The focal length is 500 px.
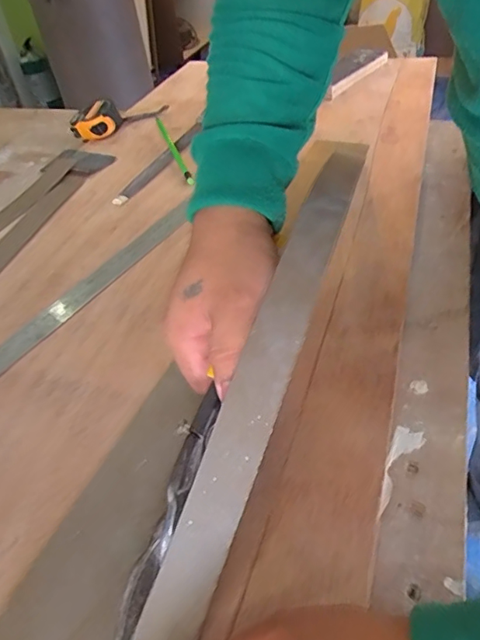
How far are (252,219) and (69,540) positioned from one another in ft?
0.686

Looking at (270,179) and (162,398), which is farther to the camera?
(162,398)

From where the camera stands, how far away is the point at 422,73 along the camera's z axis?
0.755 m

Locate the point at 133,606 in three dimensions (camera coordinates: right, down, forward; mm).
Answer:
(-51, 136, 261)

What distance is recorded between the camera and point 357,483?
0.993 ft

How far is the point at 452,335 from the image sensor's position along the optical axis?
1.257ft

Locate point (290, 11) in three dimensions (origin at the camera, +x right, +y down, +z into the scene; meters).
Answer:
(0.034, -0.211, 0.322)

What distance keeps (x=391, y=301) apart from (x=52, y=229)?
1.177 feet

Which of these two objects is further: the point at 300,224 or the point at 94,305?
the point at 94,305

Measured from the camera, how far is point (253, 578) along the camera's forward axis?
0.275 m

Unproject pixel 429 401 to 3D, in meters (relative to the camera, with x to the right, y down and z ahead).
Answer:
(0.129, 0.054, 0.346)

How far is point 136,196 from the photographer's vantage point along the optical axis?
22.46 inches

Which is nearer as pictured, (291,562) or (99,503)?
(291,562)

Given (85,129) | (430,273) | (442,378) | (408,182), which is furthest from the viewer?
(85,129)

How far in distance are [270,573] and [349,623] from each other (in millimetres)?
63

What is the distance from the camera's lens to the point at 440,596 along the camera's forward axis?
269mm

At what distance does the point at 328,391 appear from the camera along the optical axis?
1.139 feet

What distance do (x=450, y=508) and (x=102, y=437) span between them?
218 mm

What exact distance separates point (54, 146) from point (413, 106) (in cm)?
51.6

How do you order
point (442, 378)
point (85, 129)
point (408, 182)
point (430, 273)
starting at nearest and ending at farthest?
point (442, 378)
point (430, 273)
point (408, 182)
point (85, 129)

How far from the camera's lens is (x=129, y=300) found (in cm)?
44.2

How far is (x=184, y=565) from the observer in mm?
261

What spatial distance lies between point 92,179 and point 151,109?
0.229m
